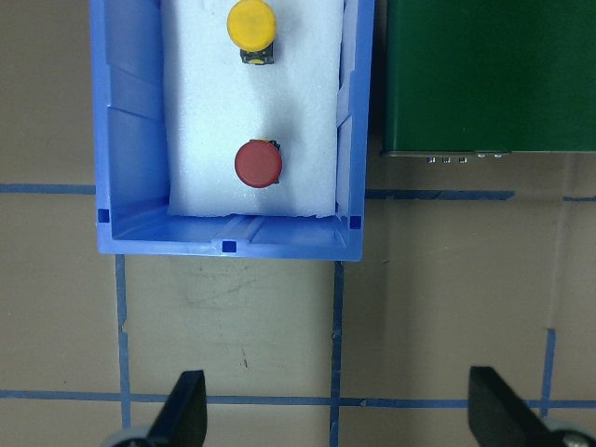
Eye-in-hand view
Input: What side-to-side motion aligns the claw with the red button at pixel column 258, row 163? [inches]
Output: It's 1.9 inches to the left.
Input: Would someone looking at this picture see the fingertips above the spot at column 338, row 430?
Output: Yes.
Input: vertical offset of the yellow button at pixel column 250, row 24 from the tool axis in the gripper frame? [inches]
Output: It's 7.5 inches up in the gripper's frame.
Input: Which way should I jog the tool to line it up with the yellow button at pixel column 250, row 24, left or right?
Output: For the yellow button at pixel column 250, row 24, it's left.
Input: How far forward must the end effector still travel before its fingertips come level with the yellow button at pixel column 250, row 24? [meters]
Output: It's 0.193 meters.
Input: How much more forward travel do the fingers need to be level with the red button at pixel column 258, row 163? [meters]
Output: The red button at pixel column 258, row 163: 0.194 meters.
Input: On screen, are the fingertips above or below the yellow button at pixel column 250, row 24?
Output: The fingertips appear below the yellow button at pixel column 250, row 24 in the image.
